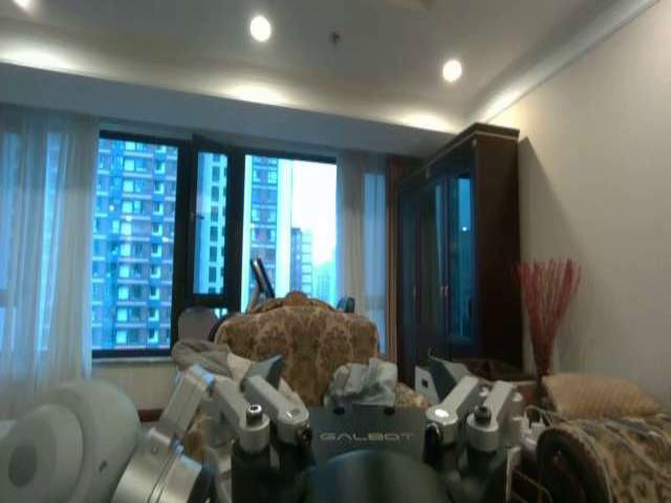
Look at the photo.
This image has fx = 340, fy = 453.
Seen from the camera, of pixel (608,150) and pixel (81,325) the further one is pixel (81,325).
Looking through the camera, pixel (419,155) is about 3.97 metres away.
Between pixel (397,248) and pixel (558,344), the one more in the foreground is pixel (558,344).
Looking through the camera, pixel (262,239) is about 4.09 metres away.
